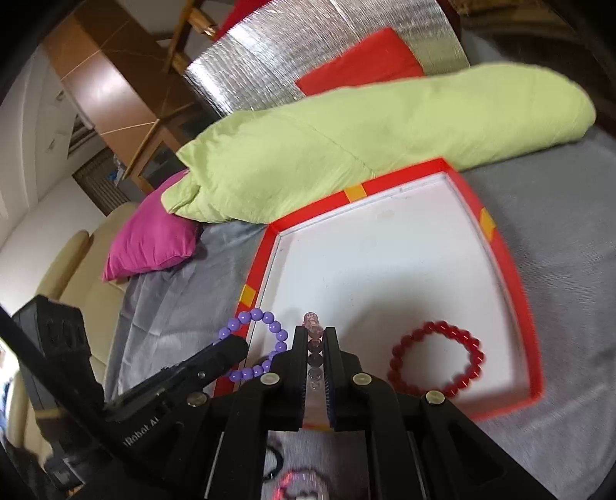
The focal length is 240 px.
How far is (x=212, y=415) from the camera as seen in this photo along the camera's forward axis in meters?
0.06

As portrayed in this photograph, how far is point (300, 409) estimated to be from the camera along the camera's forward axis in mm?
70

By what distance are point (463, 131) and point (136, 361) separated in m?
0.79

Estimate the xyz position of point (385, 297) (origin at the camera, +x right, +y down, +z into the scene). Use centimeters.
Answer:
(6.3, 2.3, 19.7)

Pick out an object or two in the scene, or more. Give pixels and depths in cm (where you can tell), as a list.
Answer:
- clear pink bracelet (313, 345)
- red bracelet (437, 358)
- red-walled tray (512, 269): 11.6 cm

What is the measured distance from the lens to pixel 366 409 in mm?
68

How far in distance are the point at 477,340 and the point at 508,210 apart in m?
0.15

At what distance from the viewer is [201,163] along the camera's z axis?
0.41 metres

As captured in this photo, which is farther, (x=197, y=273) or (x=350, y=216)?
(x=197, y=273)

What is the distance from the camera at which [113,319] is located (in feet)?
1.79

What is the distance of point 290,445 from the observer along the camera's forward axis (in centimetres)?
15.7

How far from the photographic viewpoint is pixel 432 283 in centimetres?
17.7

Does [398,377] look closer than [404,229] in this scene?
Yes

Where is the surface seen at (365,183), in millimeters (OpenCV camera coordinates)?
(68, -112, 282)

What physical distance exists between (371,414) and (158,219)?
656mm

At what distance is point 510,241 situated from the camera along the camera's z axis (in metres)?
0.15

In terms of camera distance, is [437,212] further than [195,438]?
Yes

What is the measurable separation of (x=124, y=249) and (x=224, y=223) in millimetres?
343
